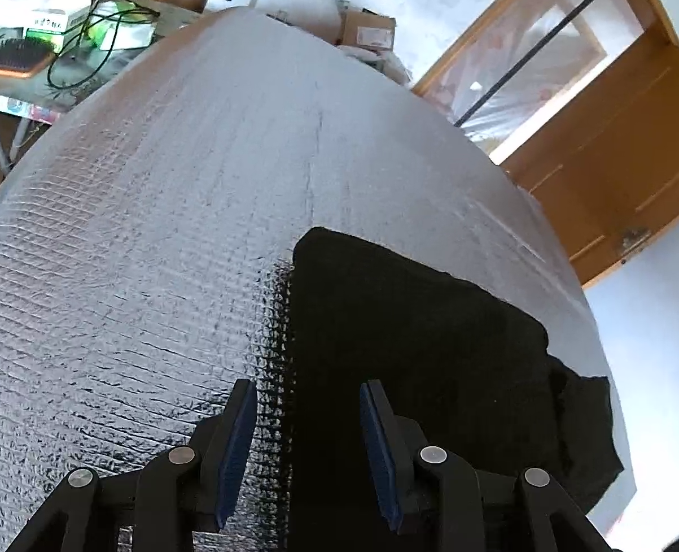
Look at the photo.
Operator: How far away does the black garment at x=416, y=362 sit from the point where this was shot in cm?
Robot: 15.6 centimetres.
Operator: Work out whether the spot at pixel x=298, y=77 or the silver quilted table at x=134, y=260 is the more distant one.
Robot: The spot at pixel x=298, y=77.
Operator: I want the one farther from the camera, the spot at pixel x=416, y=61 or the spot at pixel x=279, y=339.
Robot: The spot at pixel x=416, y=61.
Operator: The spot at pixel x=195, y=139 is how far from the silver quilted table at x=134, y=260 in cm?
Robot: 9.8 centimetres.
